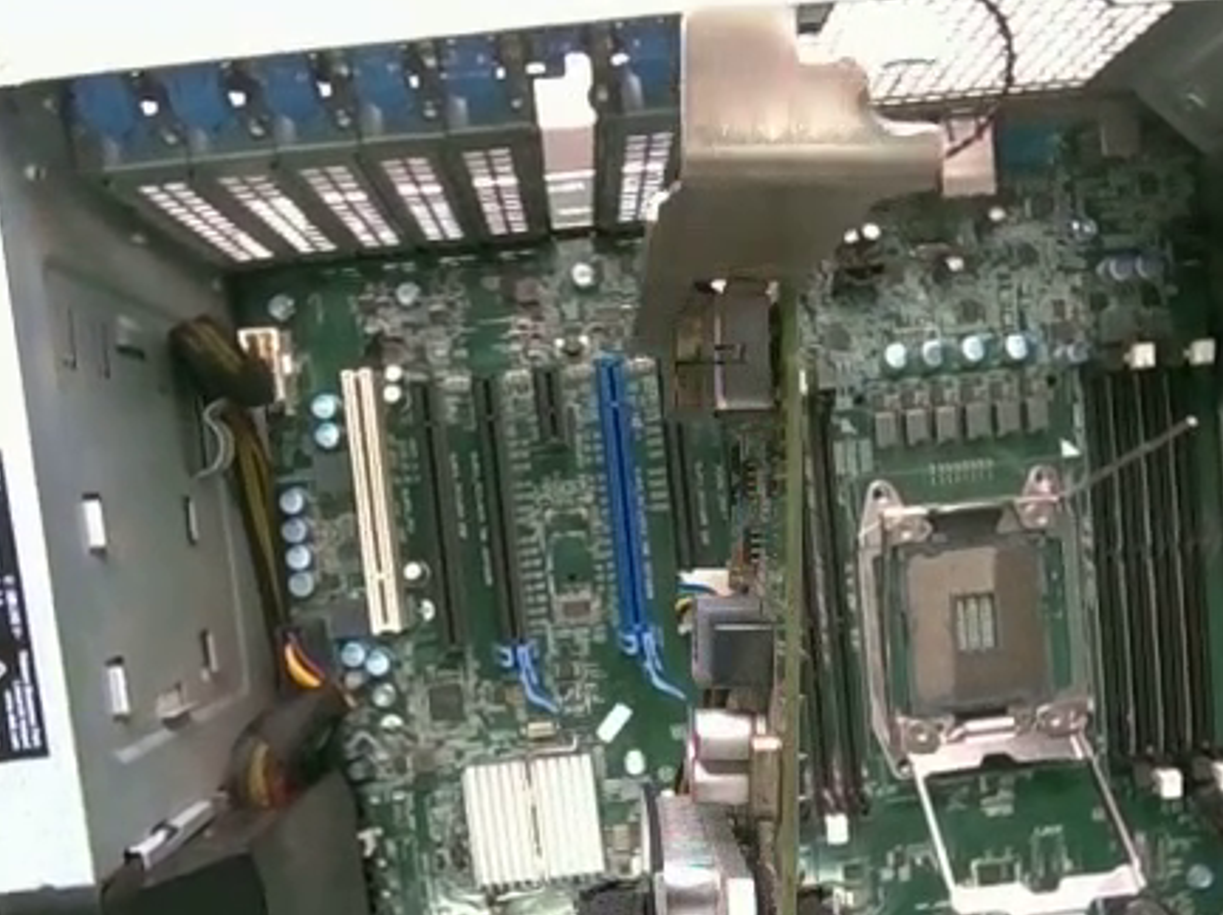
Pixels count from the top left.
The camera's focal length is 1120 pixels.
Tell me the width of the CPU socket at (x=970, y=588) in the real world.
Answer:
3.0 inches
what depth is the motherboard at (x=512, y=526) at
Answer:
14.7 inches
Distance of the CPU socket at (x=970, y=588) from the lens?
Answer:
14.9 inches
